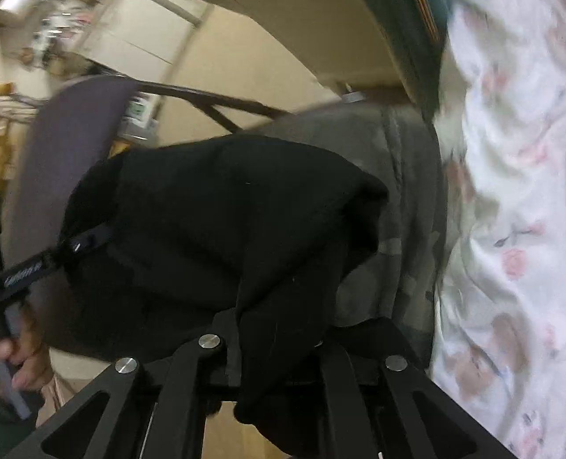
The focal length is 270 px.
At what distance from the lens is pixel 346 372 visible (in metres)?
0.066

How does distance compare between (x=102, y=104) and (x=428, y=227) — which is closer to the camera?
(x=428, y=227)

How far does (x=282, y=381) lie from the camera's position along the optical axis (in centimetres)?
7.0

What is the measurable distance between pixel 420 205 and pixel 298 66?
41.80 inches

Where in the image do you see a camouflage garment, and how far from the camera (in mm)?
(404, 200), 170 mm

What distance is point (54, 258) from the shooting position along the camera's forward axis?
13.7 cm

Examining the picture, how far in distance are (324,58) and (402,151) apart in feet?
1.852

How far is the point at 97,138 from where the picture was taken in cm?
29.3

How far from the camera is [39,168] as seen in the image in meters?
0.257

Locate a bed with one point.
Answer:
(536, 200)

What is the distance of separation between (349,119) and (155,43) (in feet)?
7.101

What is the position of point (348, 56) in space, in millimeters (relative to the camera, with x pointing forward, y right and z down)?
(537, 166, -408)

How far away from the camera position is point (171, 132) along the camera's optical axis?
1600 millimetres

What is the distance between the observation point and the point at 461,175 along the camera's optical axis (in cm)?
16.5

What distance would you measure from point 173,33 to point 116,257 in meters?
2.285

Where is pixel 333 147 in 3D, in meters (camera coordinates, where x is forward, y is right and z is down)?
(0.199, 0.040, -0.062)

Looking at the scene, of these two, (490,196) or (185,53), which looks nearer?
(490,196)

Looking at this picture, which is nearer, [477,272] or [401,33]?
[477,272]

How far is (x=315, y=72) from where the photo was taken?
27.14 inches
